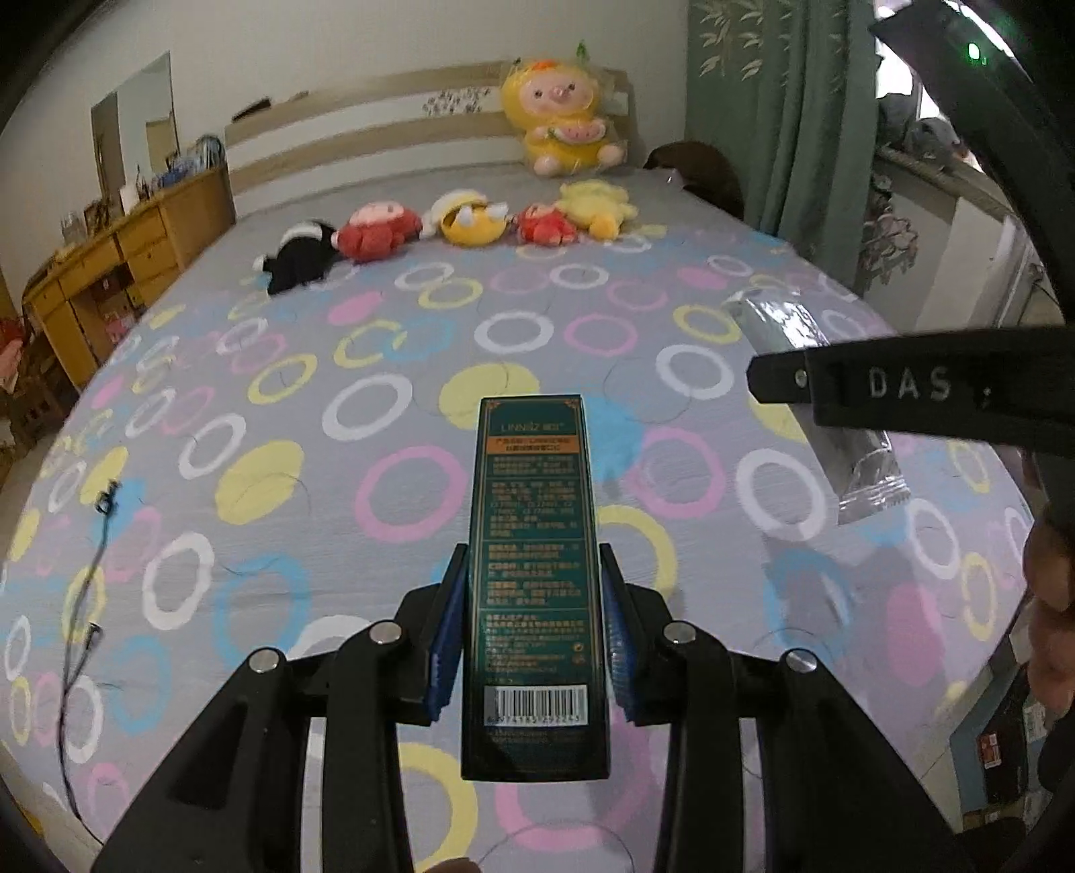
Prompt: Provide the 3D position vector of the wrapper in the camera's frame, axes x right, y down, z forward, in mm.
Response: (101, -47, 132)

